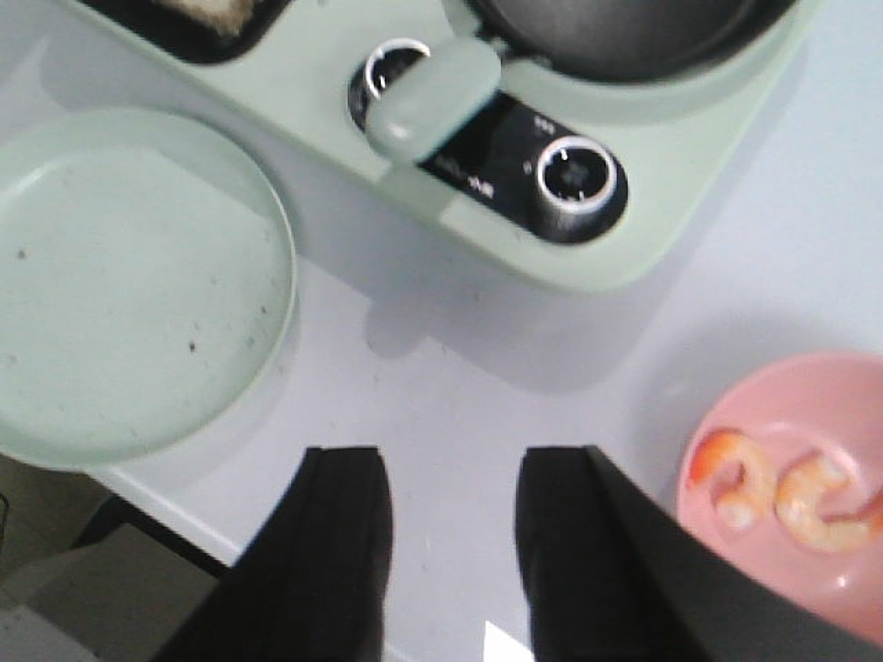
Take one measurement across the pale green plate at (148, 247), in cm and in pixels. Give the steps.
Physical size ≈ 17.1 cm
Edge pixels: (147, 111), (147, 453)
Size in pixels = 453 - 111 = 342 px
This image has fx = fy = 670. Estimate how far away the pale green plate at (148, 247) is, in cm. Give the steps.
Depth = focal length * physical size / size in pixels = 670 * 17.1 / 342 = 33.5 cm
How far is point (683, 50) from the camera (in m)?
0.306
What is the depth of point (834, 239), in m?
0.352
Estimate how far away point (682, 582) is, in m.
0.073
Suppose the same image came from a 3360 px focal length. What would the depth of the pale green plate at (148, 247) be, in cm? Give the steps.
Depth = focal length * physical size / size in pixels = 3360 * 17.1 / 342 = 168.0 cm
